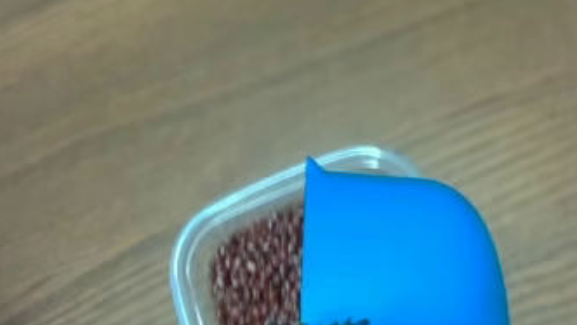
Prompt: How far does the surface at column 317, row 89 sit from the surface at column 400, row 162, in cm?
Response: 13.1 centimetres

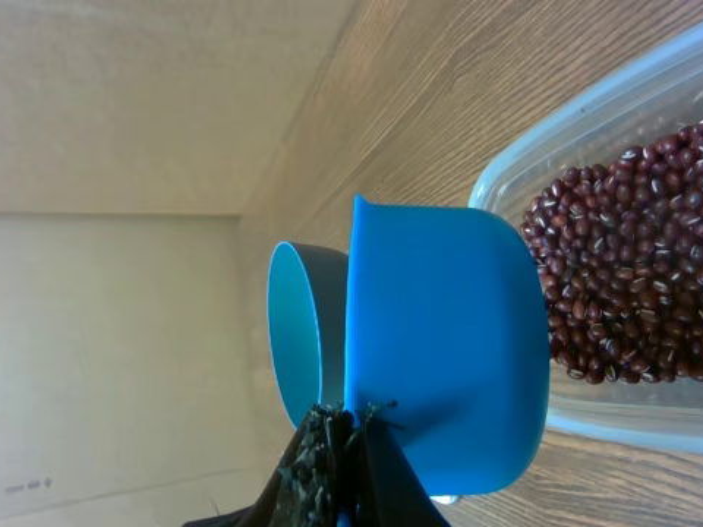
Prompt: How far does the surface at column 155, row 214 sit from the surface at column 683, row 198, in cm?
Response: 116.5 centimetres

